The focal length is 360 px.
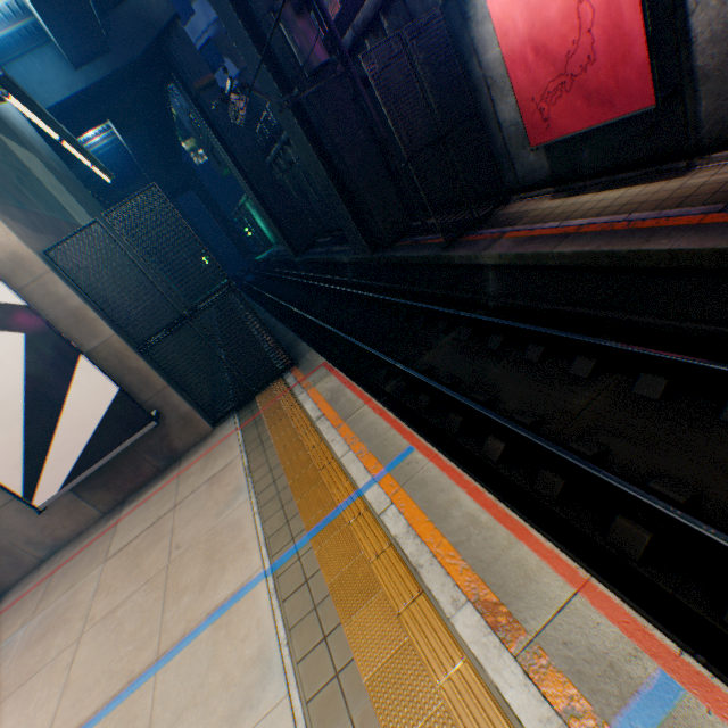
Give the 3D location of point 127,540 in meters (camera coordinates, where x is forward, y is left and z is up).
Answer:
(6.84, 4.44, -3.32)

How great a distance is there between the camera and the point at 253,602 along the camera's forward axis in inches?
165

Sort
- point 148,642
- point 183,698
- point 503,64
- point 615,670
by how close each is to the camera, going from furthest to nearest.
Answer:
point 503,64
point 148,642
point 183,698
point 615,670

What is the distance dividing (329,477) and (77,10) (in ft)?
74.9

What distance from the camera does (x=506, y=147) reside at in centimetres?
966

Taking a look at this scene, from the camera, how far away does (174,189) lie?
5391cm

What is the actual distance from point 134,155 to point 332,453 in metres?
41.3

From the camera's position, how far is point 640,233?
19.4ft

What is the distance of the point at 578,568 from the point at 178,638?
4500mm

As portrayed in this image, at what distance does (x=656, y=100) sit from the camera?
19.7ft

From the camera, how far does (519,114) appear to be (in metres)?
8.08

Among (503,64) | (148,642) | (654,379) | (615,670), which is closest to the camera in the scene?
(615,670)

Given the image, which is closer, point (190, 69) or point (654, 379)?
point (654, 379)

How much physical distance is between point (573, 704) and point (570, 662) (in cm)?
22

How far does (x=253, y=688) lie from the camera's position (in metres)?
3.40

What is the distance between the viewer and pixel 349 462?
17.3 ft

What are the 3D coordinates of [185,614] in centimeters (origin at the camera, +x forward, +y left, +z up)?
(458, 224, -316)

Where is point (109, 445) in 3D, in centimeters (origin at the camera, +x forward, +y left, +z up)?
(723, 505, -162)

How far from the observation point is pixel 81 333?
24.0 feet

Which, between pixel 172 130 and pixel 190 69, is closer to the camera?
pixel 190 69

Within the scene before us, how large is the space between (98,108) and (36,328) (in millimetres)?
21847

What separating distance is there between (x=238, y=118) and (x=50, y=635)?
460 inches
